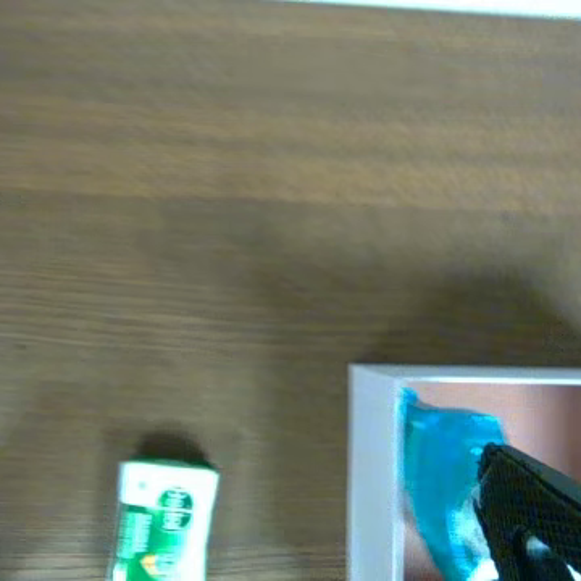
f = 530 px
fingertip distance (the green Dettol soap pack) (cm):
25
